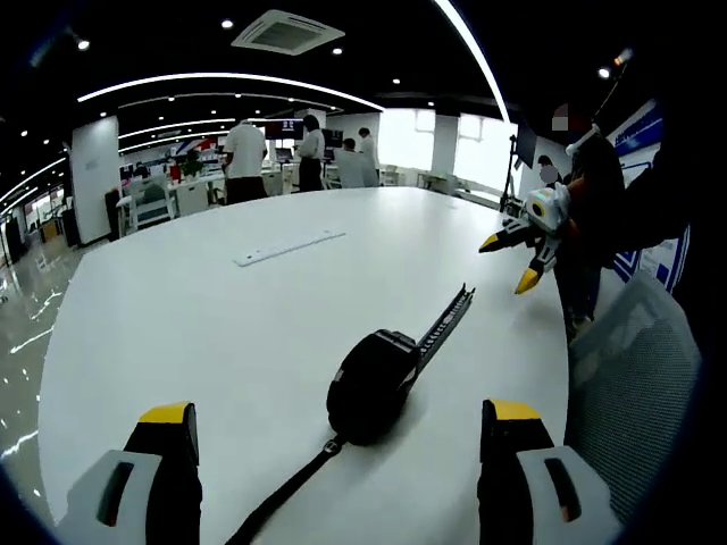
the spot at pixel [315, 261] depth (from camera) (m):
0.49
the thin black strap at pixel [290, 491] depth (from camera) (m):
0.13
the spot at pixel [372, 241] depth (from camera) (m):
0.63
